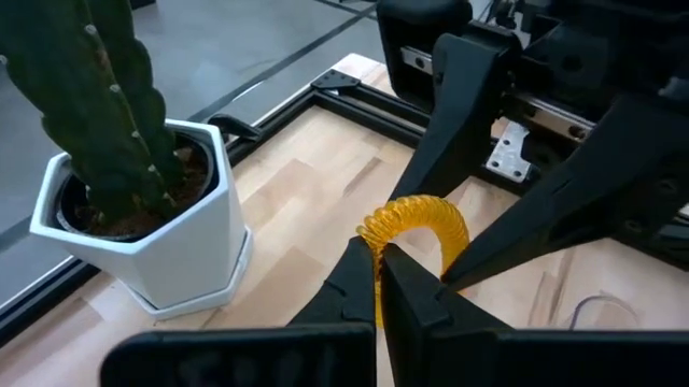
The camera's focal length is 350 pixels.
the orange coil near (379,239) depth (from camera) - 4.2 in
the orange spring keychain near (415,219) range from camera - 4.7 in
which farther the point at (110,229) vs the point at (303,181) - the point at (303,181)
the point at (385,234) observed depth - 4.3 in
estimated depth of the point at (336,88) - 23.2 in
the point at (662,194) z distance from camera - 4.3 in
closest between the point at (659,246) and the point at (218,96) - the point at (659,246)
